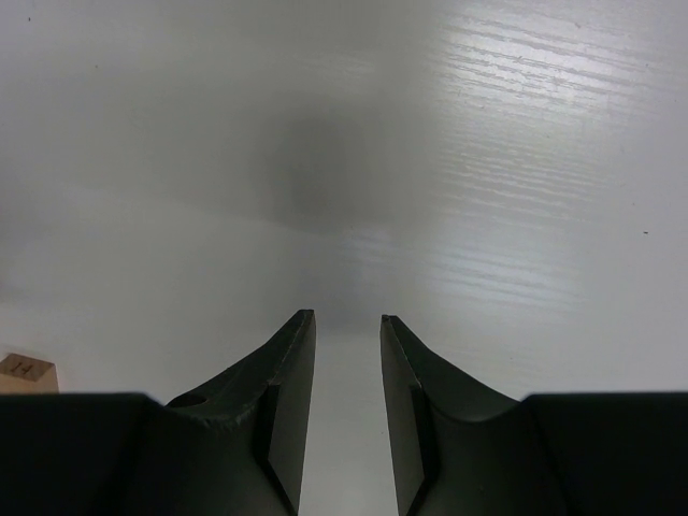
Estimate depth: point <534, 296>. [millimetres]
179 millimetres
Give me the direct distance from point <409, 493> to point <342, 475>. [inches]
7.3 inches
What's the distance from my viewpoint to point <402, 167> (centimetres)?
16.0 centimetres
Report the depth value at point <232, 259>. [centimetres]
18.7 centimetres
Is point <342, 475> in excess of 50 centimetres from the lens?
no
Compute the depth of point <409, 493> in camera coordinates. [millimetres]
80 millimetres
